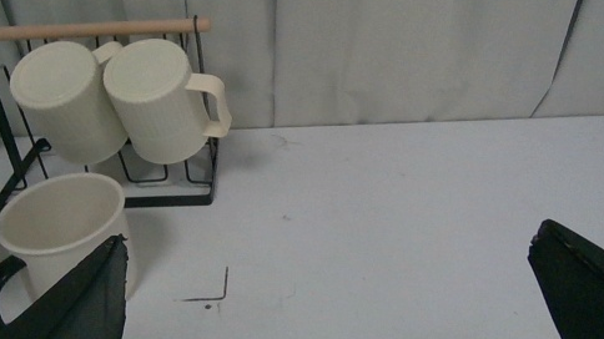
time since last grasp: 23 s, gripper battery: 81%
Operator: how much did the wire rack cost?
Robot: can't tell from the photo
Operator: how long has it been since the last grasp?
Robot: it's been 23 seconds since the last grasp.
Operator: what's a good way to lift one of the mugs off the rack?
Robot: grip it gently by the handle or body and lift it clear of the black wires before moving it away.
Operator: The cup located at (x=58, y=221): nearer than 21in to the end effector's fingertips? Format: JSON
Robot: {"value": true}
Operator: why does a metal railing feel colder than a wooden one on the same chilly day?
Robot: metal conducts heat away from your hand faster than wood does.
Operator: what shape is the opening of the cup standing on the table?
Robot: round
